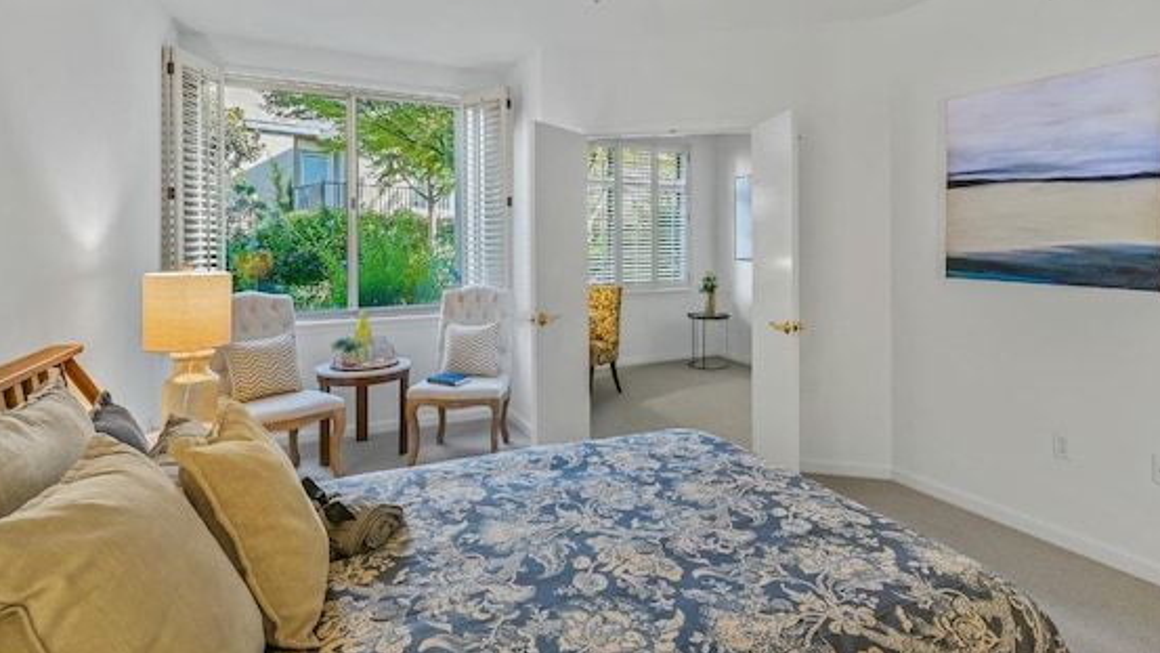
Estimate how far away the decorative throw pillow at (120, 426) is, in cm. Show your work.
Endpoints: (91, 419), (149, 445)
True size ≈ 15.5 cm
Size in pixels = √((149 - 91)² + (445 - 419)²) = 64 px
Focal length ≈ 660 px
Depth = focal length · true size / size in pixels = 660 · 15.5 / 64 = 159.8 cm
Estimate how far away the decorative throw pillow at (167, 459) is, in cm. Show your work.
Endpoints: (199, 422), (168, 477)
True size ≈ 16.2 cm
Size in pixels = √((199 - 168)² + (477 - 422)²) = 63 px
Depth = focal length · true size / size in pixels = 660 · 16.2 / 63 = 169.7 cm
